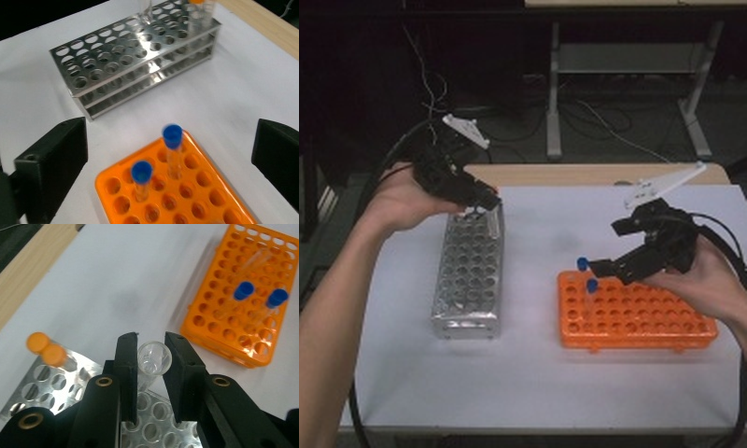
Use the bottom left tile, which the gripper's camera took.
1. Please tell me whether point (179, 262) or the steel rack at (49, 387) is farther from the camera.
Point (179, 262)
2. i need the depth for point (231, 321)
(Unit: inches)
11.9 inches
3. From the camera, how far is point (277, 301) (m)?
0.222 metres
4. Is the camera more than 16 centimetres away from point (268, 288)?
Yep
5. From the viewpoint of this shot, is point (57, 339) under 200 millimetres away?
Nope
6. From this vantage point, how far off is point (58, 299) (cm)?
34.0 centimetres
